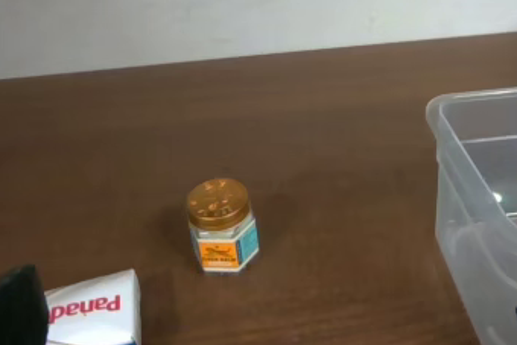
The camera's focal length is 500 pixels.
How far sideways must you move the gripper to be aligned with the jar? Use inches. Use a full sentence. The sideways correction needed to align the end effector with the jar is 1.7 inches to the left.
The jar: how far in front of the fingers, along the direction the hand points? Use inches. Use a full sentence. The approach depth from the fingertips to the jar is about 6.9 inches.
